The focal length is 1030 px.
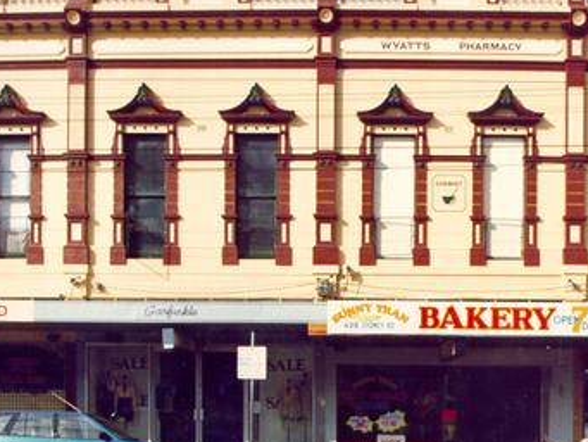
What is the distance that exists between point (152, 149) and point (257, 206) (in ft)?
8.31

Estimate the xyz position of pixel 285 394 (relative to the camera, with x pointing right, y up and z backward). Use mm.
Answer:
(-173, -3606, -21633)

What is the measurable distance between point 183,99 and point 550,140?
305 inches

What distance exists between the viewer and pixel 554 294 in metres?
21.1

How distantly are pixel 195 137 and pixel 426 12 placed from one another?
18.0 ft

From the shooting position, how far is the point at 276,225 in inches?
846

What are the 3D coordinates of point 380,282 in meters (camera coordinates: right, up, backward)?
(1.79, -1.27, -21.35)

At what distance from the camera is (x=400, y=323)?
19519 mm

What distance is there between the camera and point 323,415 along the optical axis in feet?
70.0

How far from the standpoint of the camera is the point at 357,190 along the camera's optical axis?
70.1ft

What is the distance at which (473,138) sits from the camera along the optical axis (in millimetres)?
21206

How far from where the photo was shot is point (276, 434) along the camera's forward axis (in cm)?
2155

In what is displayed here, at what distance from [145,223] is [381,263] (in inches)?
199

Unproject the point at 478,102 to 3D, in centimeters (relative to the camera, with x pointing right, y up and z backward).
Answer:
(386, 247, -2129)

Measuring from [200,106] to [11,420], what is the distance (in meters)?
7.53

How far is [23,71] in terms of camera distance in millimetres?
22049

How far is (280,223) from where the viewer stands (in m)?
21.4

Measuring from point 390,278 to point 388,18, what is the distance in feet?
17.8
